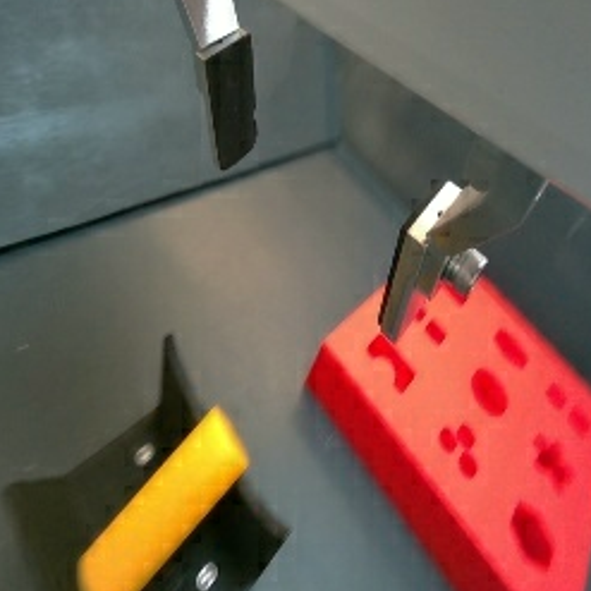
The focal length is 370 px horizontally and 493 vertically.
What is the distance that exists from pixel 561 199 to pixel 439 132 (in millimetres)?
161

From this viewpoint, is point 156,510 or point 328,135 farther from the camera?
point 328,135

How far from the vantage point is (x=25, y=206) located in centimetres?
32.2

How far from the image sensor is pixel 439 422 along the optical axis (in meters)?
0.312

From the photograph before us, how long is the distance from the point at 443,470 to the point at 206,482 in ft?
0.605

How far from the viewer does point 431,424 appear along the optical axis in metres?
0.308

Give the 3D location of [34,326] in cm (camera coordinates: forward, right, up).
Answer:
(29.5, -21.0, -1.9)

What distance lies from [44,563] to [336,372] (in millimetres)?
215

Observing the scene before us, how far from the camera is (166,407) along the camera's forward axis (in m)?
0.276

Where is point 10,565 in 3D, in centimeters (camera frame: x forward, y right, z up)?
(21.8, -16.9, -12.0)

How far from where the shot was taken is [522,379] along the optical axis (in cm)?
37.4

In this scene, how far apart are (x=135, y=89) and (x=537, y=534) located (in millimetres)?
479

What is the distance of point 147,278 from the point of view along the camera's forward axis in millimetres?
353

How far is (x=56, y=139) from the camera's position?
33.8cm

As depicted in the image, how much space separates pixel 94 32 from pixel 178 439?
0.308 m

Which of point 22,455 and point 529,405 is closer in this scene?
point 22,455

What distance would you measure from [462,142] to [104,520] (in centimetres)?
51.0

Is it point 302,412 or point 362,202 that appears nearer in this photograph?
point 302,412

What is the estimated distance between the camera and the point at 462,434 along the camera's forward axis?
0.322 metres

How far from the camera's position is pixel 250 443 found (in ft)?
0.996

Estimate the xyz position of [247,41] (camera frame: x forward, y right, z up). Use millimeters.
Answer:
(142, -18, 73)

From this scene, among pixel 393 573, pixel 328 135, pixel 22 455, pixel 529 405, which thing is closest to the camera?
pixel 22 455

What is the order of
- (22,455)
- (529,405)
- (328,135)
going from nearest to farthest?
(22,455) < (529,405) < (328,135)
